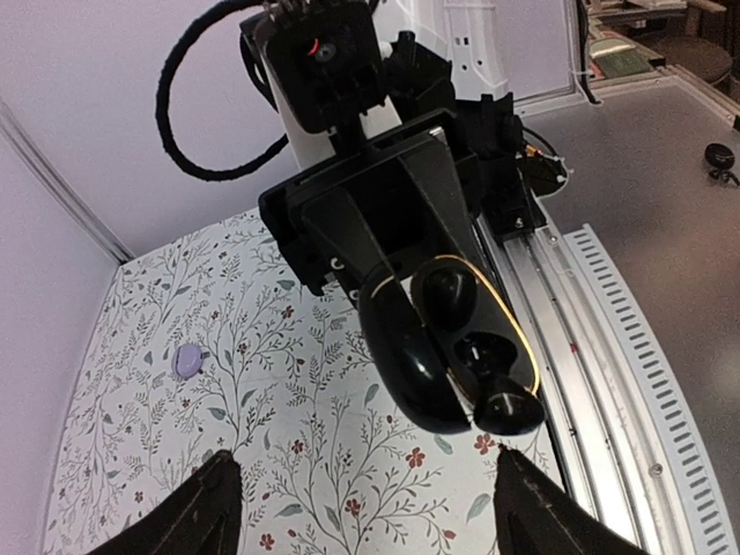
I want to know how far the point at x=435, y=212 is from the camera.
Measured from the camera, the point at x=435, y=212 is 5 in away.
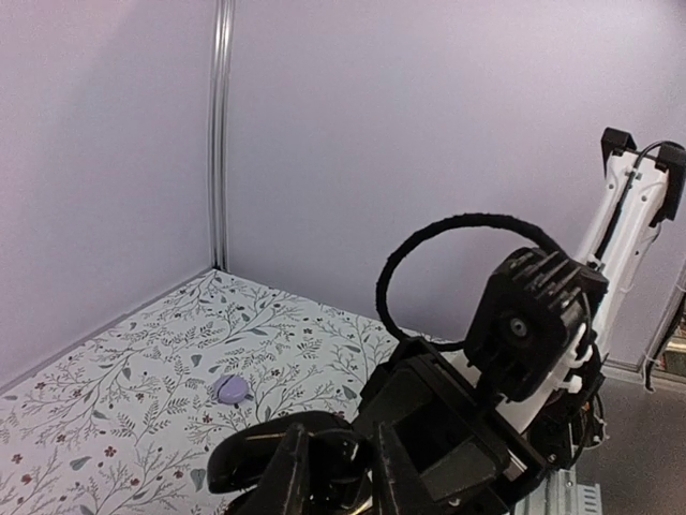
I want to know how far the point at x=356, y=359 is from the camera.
Measured from the camera, the point at x=356, y=359 is 23 in away.
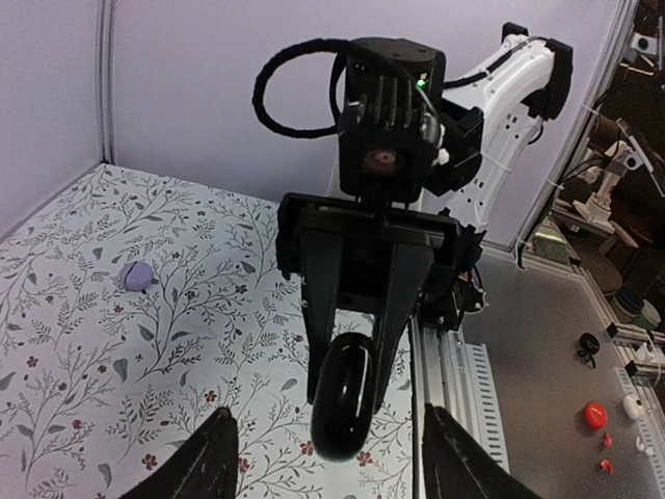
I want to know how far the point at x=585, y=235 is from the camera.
Measured from the camera, the point at x=585, y=235 is 43 in away.
